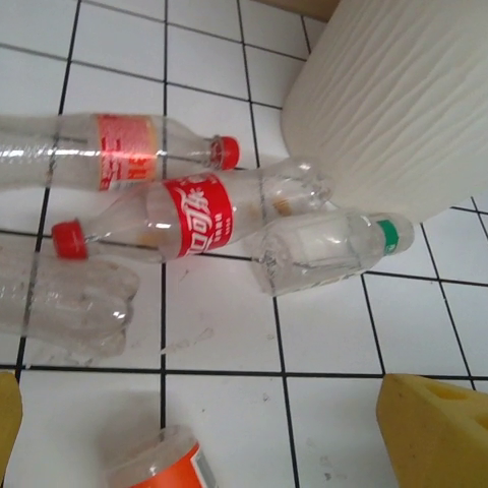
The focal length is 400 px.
<question>Which horizontal direction must the bin located at (409, 102) itself travel to be centred in the picture?
A) right
B) left</question>
<answer>B)</answer>
<question>Which direction, right or left, would a robot push the bin located at (409, 102) to get it to the red-capped bottles located at (186, 218)?
A) left
B) right</question>
<answer>A)</answer>
<question>If the goal is to close the gap to the bin located at (409, 102), should the gripper travel up or down in the image?
A) up
B) down</question>
<answer>A)</answer>
<question>To get the bin located at (409, 102) onto the red-capped bottles located at (186, 218), is the required image direction down or up?
A) down
B) up</question>
<answer>A)</answer>
